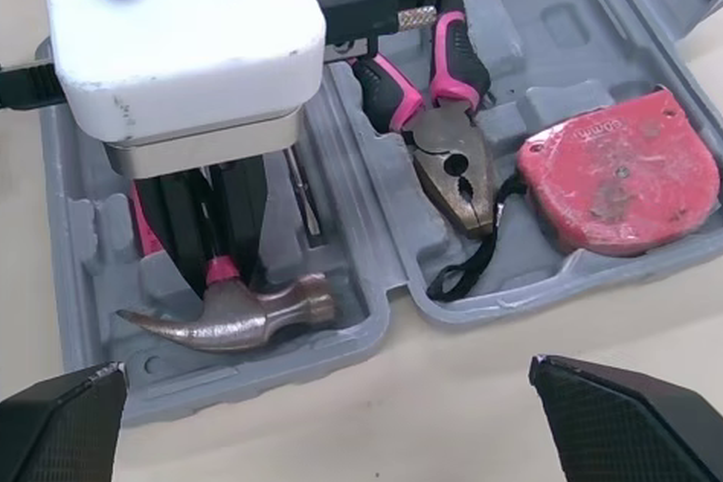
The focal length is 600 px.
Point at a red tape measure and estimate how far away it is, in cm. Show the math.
Location: (616, 168)
Edges: (539, 212), (707, 145)
Apparent size = √((707 − 539)² + (212 − 145)²) = 181 px
Physical size ≈ 6.0 cm
Distance = focal length × physical size / apparent size = 600 × 6.0 / 181 = 19.9 cm
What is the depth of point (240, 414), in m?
0.221
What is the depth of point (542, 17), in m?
0.254
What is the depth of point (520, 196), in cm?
22.6
